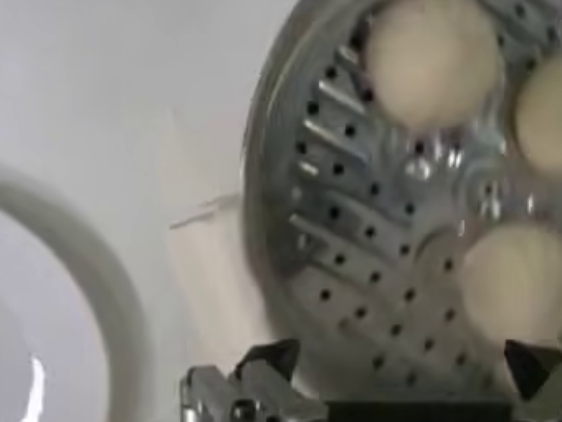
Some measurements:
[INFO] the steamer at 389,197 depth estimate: 31.6 centimetres
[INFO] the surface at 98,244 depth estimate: 46.4 centimetres
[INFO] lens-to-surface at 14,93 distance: 45.1 centimetres
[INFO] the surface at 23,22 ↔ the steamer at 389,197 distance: 31.3 centimetres
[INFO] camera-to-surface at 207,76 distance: 45.3 centimetres
